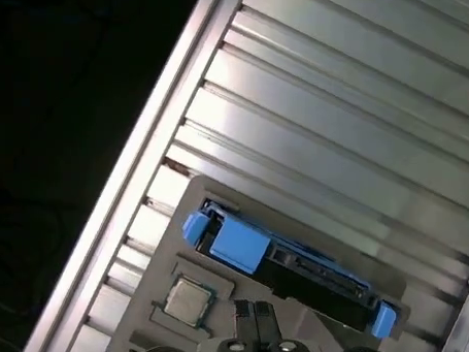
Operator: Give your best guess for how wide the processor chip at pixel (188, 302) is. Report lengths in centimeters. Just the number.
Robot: 3.5
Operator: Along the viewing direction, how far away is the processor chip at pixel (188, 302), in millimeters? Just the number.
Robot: 347
